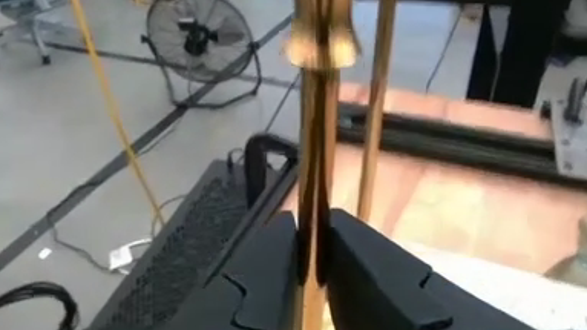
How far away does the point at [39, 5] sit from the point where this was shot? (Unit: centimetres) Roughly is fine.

around 280 centimetres

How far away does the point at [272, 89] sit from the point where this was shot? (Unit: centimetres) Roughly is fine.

around 265 centimetres

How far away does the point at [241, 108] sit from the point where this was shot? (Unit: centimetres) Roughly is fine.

around 248 centimetres

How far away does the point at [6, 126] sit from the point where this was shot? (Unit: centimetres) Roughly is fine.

around 232 centimetres

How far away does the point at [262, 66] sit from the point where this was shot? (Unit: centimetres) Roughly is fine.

around 287 centimetres

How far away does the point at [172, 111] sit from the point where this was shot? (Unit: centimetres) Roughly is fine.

around 246 centimetres

